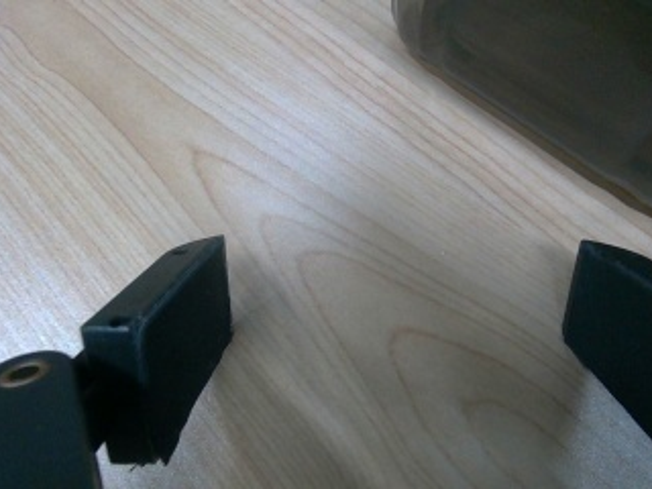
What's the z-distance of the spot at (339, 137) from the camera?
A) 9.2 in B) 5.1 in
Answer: B)
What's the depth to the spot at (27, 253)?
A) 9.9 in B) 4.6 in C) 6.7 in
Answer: B)
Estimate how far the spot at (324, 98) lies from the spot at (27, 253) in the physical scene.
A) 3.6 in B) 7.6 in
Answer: A)
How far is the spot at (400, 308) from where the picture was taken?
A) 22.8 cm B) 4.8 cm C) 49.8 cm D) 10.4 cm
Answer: D)
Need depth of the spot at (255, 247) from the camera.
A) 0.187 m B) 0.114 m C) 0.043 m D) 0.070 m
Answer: B)
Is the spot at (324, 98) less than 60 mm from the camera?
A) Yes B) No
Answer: B)
